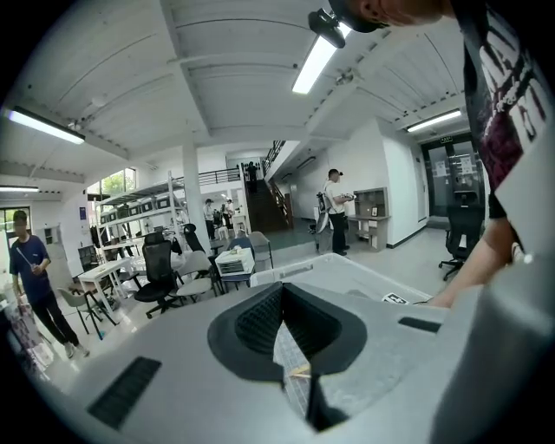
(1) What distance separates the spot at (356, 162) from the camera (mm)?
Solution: It's 2716 mm away.
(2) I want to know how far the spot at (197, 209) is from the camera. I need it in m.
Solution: 2.102 m from the camera.
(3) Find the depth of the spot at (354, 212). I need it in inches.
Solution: The depth is 123.1 in.
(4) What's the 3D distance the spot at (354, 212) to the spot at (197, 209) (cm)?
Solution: About 355.4 cm.
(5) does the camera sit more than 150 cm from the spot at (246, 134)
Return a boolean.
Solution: True
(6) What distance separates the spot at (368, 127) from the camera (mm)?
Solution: The spot at (368, 127) sits about 2127 mm away.
